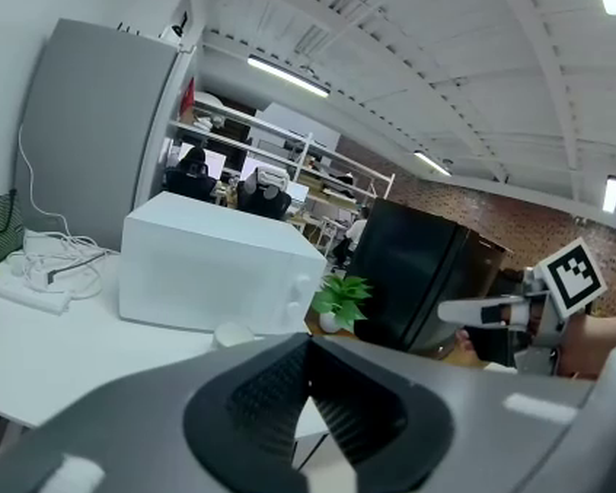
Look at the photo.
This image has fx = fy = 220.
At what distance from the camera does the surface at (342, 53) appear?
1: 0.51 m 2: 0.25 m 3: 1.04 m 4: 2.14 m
4
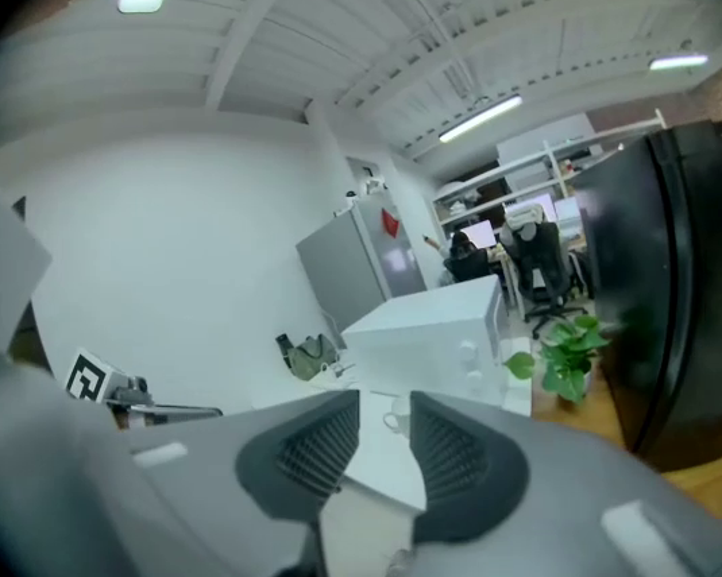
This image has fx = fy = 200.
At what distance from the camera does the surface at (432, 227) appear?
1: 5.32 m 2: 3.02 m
2
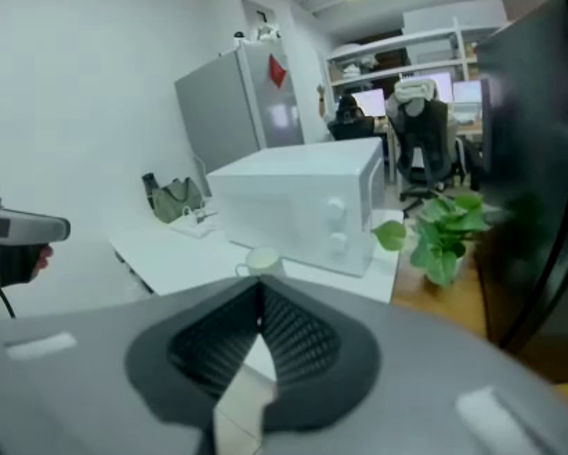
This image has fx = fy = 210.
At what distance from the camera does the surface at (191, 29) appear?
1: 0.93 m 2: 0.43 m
1
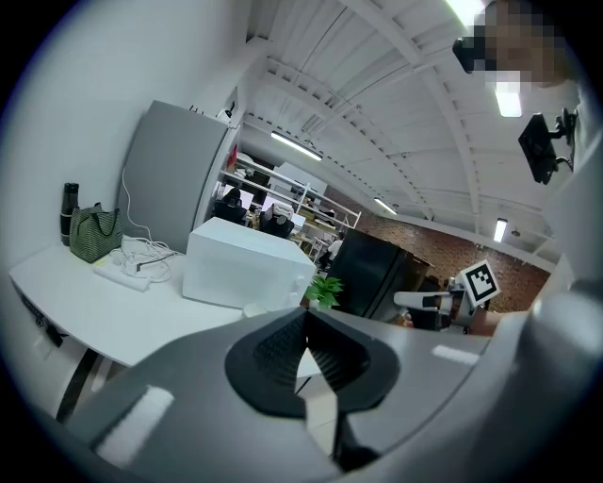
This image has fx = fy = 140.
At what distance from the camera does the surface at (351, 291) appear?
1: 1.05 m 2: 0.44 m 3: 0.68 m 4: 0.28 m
3
